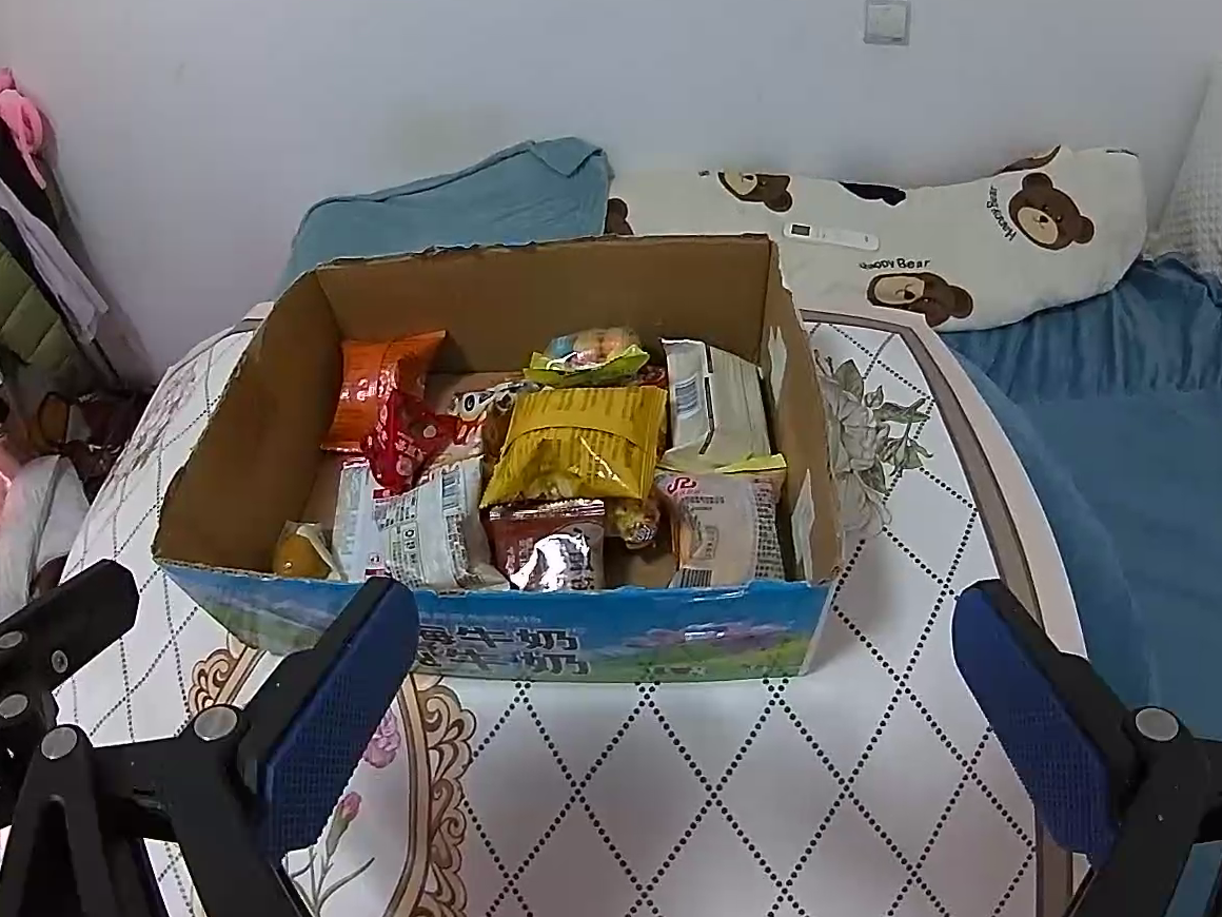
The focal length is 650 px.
The physical length of the crinkled yellow bag comes to roughly 9.2 centimetres.
The vector from the bear-print pillow @ 1024,239 to the cardboard box @ 257,472 has a length of 120.5 centimetres.
To grasp the crinkled yellow bag, the gripper must open about 6.5 centimetres.
The camera depth at the cardboard box is 36.6 centimetres.
Looking at the crinkled yellow bag and the bear-print pillow, what sits nearer the lens is the crinkled yellow bag.
